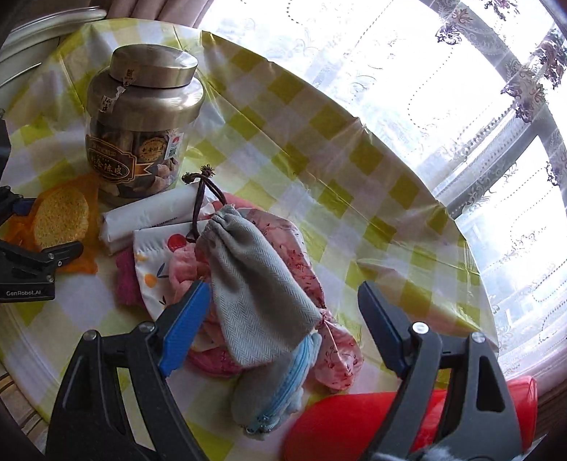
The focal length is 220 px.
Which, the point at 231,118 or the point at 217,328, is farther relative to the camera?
the point at 231,118

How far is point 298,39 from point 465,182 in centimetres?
49.6

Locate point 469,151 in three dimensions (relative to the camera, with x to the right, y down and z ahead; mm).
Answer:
(398, -163, 330)

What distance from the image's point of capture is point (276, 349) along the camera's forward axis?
0.400 feet

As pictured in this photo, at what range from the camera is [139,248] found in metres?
0.169

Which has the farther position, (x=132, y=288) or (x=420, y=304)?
(x=420, y=304)

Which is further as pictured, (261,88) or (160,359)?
(261,88)

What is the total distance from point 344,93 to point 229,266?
17.26 inches

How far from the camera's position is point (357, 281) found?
360 millimetres

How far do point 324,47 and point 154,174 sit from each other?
0.419 meters

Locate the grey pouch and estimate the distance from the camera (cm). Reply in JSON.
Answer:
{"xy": [259, 285], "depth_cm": 14.4}

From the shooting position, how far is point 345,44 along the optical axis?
32.9 centimetres

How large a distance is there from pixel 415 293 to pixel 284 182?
0.994 ft

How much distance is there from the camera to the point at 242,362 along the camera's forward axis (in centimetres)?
11.1

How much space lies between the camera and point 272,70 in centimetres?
36.7

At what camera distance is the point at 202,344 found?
0.524 feet

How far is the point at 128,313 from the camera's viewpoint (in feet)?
0.540

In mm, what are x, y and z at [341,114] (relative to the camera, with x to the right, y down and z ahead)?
(113, -225, 384)
